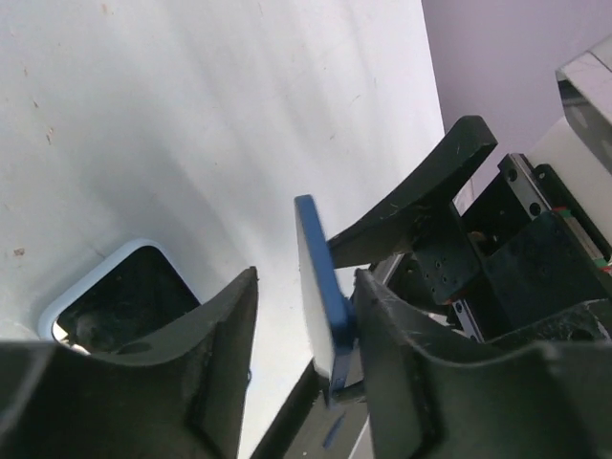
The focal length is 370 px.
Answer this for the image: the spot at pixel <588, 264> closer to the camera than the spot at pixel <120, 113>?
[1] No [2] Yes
[2] Yes
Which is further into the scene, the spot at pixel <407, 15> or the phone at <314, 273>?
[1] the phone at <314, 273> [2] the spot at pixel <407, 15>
[2] the spot at pixel <407, 15>
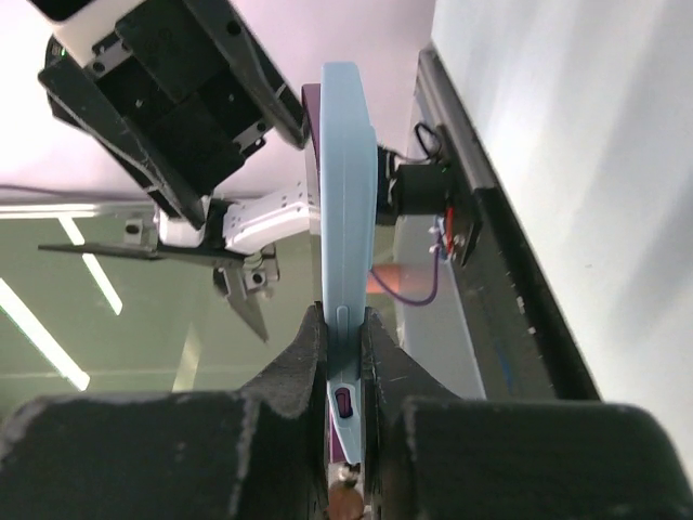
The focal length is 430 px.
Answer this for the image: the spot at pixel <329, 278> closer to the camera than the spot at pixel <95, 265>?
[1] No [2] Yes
[2] Yes
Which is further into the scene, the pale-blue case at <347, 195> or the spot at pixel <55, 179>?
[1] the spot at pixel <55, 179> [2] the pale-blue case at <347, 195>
[1] the spot at pixel <55, 179>
